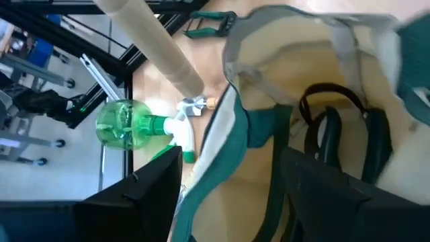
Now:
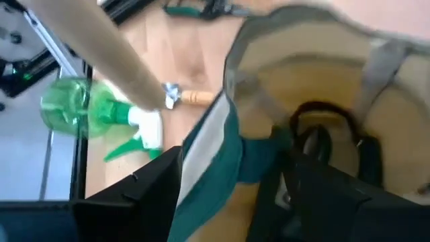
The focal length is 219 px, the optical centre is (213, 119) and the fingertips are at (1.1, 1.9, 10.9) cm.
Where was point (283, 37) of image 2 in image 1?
[268, 33]
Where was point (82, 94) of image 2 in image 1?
[125, 113]
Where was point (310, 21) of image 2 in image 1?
[281, 17]
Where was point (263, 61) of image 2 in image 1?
[257, 55]
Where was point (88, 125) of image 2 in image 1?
[132, 139]
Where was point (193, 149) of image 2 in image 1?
[212, 131]
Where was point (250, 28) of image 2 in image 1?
[236, 29]
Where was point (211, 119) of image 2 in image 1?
[224, 105]
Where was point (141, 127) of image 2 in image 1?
[175, 135]
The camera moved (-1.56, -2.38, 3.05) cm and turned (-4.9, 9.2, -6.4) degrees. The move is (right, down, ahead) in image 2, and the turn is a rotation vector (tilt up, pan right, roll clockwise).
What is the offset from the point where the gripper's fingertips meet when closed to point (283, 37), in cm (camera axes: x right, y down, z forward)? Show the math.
In image 1: (268, 33)
Lens distortion: small
With the camera's turn undone = (268, 33) rotated by (4.9, -9.2, 6.4) degrees = (243, 19)
Disparity in x = 243 - 283 = -40 px
Pixels from centre = 243 - 213 = 30 px
Depth = (focal length · move right - pixels from centre · move ahead) / disparity = (219 · (-1.56) - 30 · 3.05) / (-40) = (-341.64 - 91.5) / (-40) = -433.14 / (-40) = 10.8 cm
Right of the camera = (x - centre x) · depth / focal length = (283 - 213) · 10.8 / 219 = 3.5 cm
Down from the camera = (y - centre y) · depth / focal length = (37 - 119) · 10.8 / 219 = -4.0 cm
From the fingertips = (right, down, depth) - fingertips = (3.5, -4.0, 10.8) - (1.1, 1.9, 10.9) = (2.4, -5.9, -0.1) cm
Between the fingers? no
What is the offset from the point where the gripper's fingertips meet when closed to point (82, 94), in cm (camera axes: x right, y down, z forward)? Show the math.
In image 1: (125, 113)
Lens distortion: small
With the camera's turn undone = (125, 113) rotated by (4.9, -9.2, 6.4) degrees = (82, 80)
Disparity in y = 80 - 94 = -14 px
Pixels from centre = 80 - 119 = -39 px
Depth = (focal length · move down - pixels from centre · move ahead) / disparity = (219 · (-2.38) - (-39) · 3.05) / (-14) = (-521.22 - (-118.95)) / (-14) = -402.27 / (-14) = 28.7 cm
Right of the camera ≈ -17.4 cm
Down from the camera ≈ -3.3 cm
From the fingertips = (right, down, depth) - fingertips = (-17.4, -3.3, 28.7) - (1.1, 1.9, 10.9) = (-18.5, -5.2, 17.8) cm
Between the fingers? no
